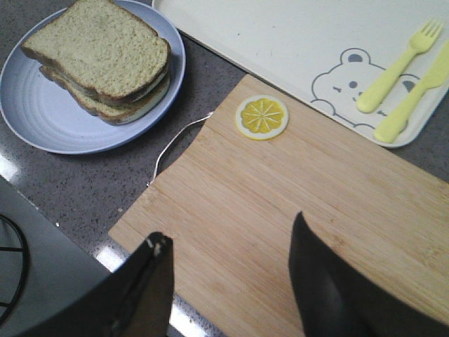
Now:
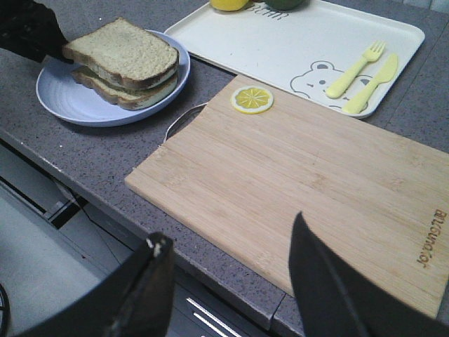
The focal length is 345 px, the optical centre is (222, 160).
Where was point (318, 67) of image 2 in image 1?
[349, 58]
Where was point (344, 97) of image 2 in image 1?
[380, 110]
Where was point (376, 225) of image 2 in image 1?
hidden
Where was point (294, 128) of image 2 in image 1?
[311, 163]
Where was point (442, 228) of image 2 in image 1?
out of view
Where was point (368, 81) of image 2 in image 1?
[413, 84]
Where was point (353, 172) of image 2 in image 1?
[380, 235]
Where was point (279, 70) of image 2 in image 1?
[298, 63]
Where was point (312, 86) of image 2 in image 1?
[340, 90]
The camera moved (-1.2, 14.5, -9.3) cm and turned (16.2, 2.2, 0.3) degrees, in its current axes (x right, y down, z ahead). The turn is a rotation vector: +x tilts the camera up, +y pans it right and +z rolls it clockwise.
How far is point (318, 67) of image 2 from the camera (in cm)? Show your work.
Match in image 1: (349, 58)
Lens distortion: small
With the camera's turn undone = (349, 58) rotated by (-16.2, -2.2, -0.3) degrees = (329, 158)
Parallax in y = 158 - 67 = 91 px
Pixels from centre = 158 - 160 = -2 px
Depth = (focal length * move down - pixels from centre * move ahead) / parallax = (345 * 14.5 - (-2) * (-9.3)) / 91 = (5002.5 - 18.6) / 91 = 4983.9 / 91 = 54.8 cm
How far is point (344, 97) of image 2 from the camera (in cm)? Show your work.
Match in image 1: (380, 110)
Lens distortion: small
With the camera's turn undone = (380, 110) rotated by (-16.2, -2.2, -0.3) degrees = (364, 207)
Parallax in y = 207 - 97 = 110 px
Pixels from centre = 207 - 160 = 47 px
Depth = (focal length * move down - pixels from centre * move ahead) / parallax = (345 * 14.5 - 47 * (-9.3)) / 110 = (5002.5 - (-437.1)) / 110 = 5439.6 / 110 = 49.5 cm
